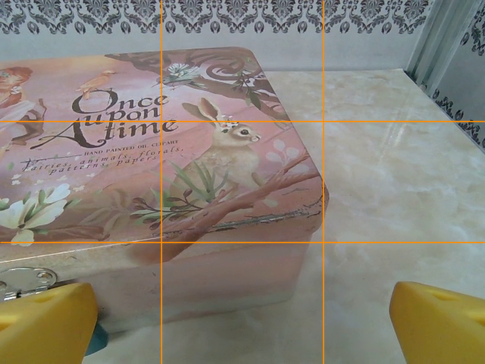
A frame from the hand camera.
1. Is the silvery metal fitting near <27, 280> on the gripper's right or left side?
Left
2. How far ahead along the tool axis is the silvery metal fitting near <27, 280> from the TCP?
0.6 inches
